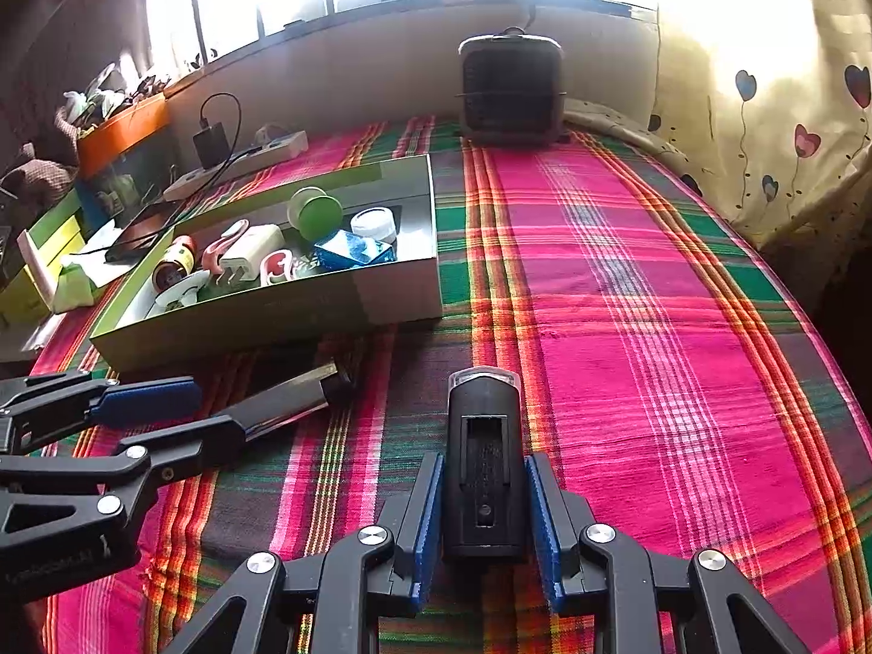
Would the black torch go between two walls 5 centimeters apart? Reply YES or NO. YES
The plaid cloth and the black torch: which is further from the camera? plaid cloth
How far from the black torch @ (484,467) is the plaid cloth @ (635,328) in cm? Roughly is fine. 11
